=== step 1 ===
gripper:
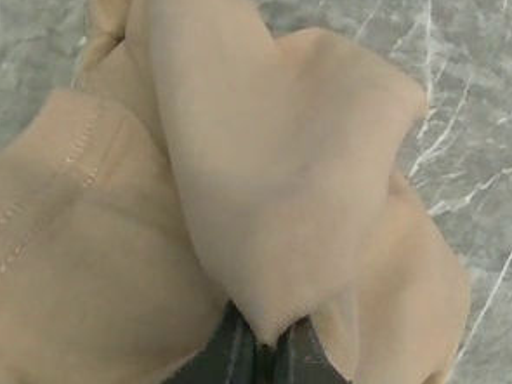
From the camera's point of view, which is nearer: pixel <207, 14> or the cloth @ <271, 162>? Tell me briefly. The cloth @ <271, 162>, I think.
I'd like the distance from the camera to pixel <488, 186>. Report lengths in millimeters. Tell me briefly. Maybe 433 millimeters.
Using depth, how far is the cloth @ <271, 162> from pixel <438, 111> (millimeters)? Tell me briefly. Just about 263 millimeters.
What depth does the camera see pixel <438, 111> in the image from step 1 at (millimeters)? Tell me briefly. About 408 millimeters from the camera.
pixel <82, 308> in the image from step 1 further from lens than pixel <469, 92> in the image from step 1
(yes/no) No.
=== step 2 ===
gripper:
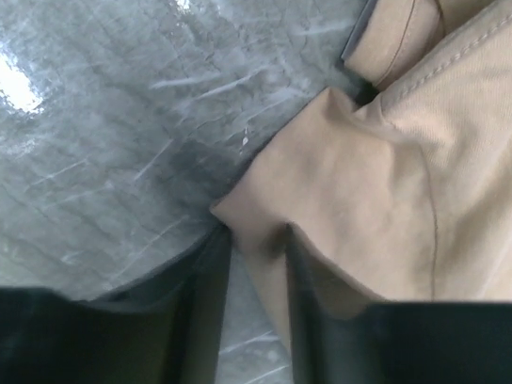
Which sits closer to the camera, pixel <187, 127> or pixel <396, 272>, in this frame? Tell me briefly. Closer: pixel <187, 127>
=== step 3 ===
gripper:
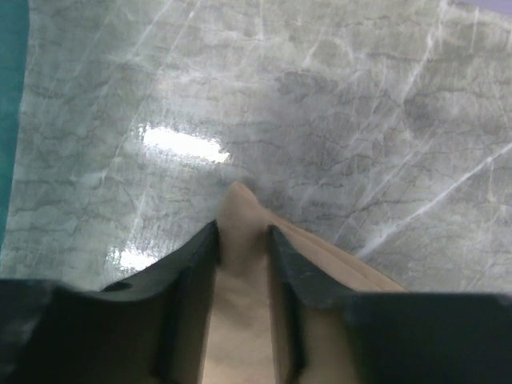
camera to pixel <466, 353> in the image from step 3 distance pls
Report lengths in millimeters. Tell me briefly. Close to 29 millimeters.
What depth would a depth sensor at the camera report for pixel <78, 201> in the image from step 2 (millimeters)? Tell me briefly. It's 133 millimeters away.
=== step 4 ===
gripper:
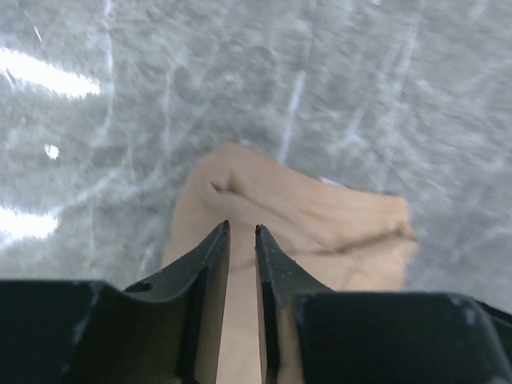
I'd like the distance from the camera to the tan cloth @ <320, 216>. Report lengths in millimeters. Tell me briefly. Approximately 268 millimeters.
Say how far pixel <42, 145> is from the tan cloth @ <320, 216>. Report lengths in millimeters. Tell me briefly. About 205 millimeters.
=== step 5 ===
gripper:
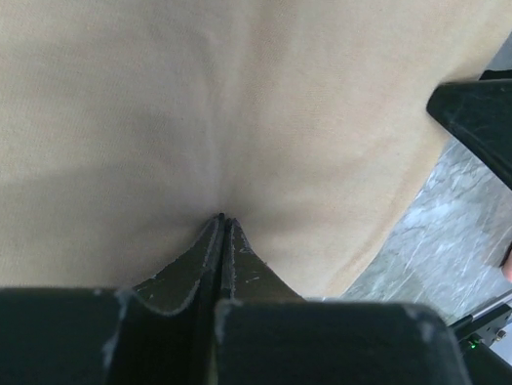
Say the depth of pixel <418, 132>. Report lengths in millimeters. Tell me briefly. It's roughly 181 millimeters from the lens.
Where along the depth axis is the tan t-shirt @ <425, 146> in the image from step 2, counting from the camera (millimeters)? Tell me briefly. Maybe 132 millimeters.
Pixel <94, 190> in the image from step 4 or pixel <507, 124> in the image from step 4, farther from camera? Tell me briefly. Pixel <507, 124> in the image from step 4 sits farther back.
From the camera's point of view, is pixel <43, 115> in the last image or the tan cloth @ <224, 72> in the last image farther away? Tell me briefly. Looks like the tan cloth @ <224, 72> in the last image.
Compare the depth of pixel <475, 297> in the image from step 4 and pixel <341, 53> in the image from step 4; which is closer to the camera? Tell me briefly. Pixel <341, 53> in the image from step 4 is nearer the lens.
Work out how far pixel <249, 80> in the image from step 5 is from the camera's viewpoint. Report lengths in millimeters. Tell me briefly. Roughly 130 millimeters.
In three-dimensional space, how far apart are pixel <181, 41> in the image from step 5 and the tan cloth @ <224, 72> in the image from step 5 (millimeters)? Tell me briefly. Straight line: 18 millimeters.
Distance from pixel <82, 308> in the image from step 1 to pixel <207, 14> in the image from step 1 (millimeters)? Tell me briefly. Straight line: 102 millimeters.
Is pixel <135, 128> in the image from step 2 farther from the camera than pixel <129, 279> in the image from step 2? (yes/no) No.
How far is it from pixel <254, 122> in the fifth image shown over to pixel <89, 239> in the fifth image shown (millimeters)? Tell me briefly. Straight line: 71 millimeters.
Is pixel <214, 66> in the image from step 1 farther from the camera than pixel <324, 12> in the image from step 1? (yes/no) No.
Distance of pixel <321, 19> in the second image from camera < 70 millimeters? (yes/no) No.
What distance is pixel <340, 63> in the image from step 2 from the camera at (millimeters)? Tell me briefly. Roughly 142 millimeters from the viewpoint.
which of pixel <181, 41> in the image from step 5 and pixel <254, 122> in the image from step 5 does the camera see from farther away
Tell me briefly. Pixel <254, 122> in the image from step 5 is the more distant one.
